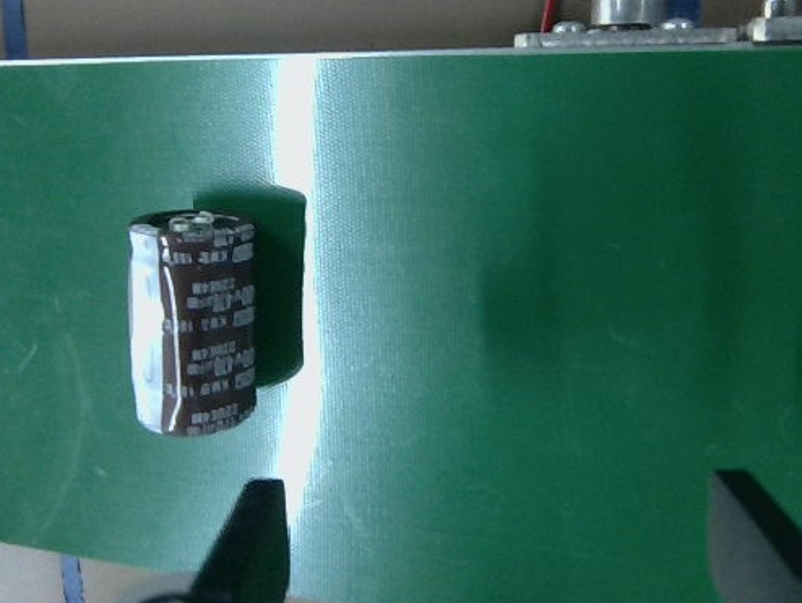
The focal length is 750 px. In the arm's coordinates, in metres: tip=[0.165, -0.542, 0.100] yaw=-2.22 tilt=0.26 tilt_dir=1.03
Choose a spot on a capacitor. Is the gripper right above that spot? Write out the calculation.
Capacitor: at (194, 311)
Where the gripper would land: (518, 433)
Offset right in the image ≈ -0.077 m
Offset up in the image ≈ 0.033 m
Image right, in the arm's axes = (cos(yaw), sin(yaw)) = (cos(-2.22), sin(-2.22)) = (-0.605, -0.797)
Image up, in the arm's axes = (-sin(yaw), cos(yaw)) = (0.797, -0.605)
Move = offset right * image right + offset up * image up = -0.077 * (-0.605, -0.797) + 0.033 * (0.797, -0.605) = (0.073, 0.041) m
Target = tip + move = (0.165, -0.542) + (0.073, 0.041) = (0.238, -0.501) m
Length of the move = sqrt(0.073^2 + 0.041^2) = 0.084 m
Lined up (within 0.02 m)? 0.084 >= 0.02, so no
